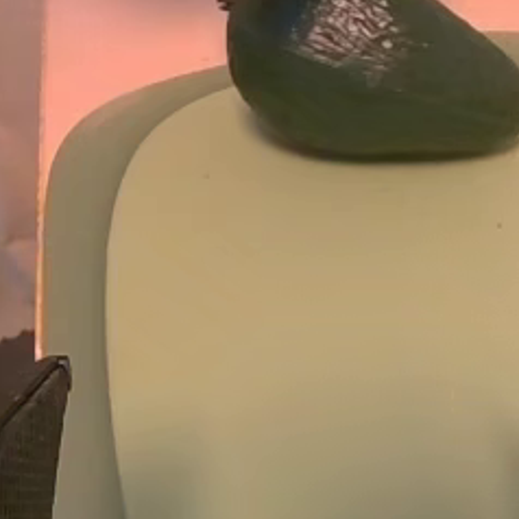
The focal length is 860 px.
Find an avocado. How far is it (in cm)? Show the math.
Pixel: (352, 62)
Endpoints: (230, 56), (509, 56)
Size in pixels = 509 - 230 = 279 px
True size: about 7.8 cm
Depth = focal length * true size / size in pixels = 860 * 7.8 / 279 = 24.0 cm
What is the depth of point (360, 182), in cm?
24.7
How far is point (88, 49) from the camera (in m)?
0.32
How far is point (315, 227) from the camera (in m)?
0.23
